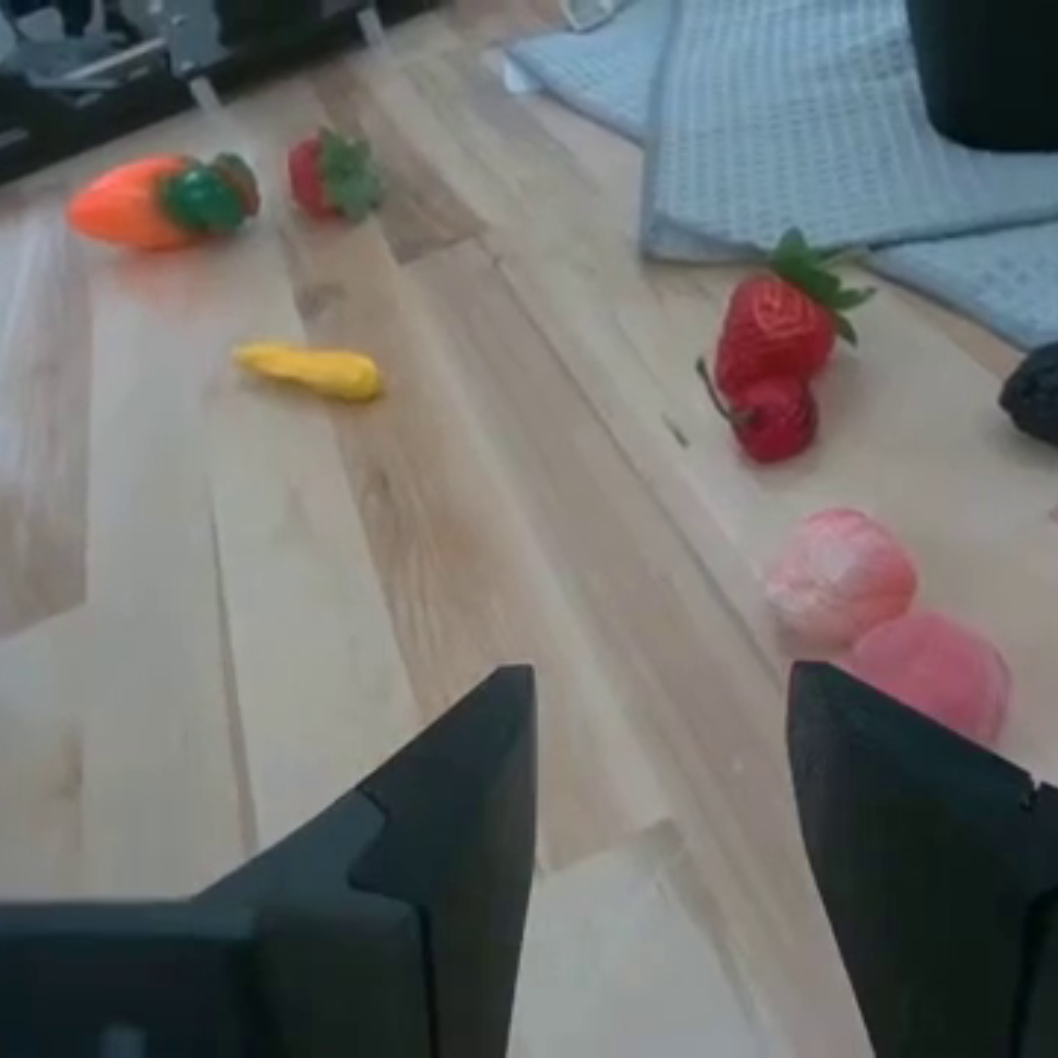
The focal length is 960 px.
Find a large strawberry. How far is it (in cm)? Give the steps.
Pixel: (783, 327)
Edge pixels: (724, 392), (832, 272)
Size in pixels = sqrt((832 - 724)^2 + (392 - 272)^2) = 161 px
Physical size: about 4.5 cm
Depth = focal length * physical size / size in pixels = 960 * 4.5 / 161 = 26.8 cm
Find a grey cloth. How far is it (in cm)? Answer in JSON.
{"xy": [756, 86], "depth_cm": 39.8}
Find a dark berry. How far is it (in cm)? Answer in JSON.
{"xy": [1056, 395], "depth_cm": 22.7}
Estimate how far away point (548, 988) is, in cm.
18.1
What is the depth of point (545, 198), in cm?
38.8
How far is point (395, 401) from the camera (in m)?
0.319
